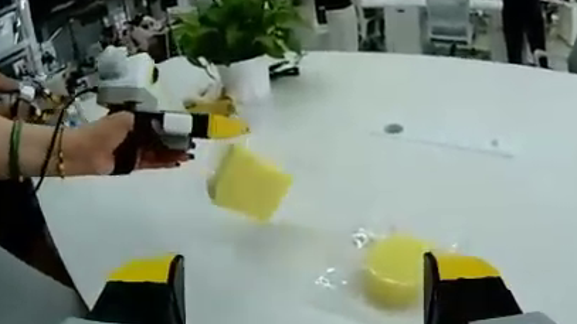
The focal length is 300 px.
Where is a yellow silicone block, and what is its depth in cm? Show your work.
Location: (247, 184)
Endpoints: (217, 169), (278, 203)
Size in pixels = √((278 - 217)² + (203 - 169)²) = 70 px
Real size ≈ 8.3 cm
Depth = focal length · real size / size in pixels = 300 · 8.3 / 70 = 35.6 cm
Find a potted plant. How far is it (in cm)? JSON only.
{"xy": [237, 31], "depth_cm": 69.7}
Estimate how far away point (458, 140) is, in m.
0.522
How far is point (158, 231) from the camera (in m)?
0.421
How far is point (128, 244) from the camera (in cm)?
39.5
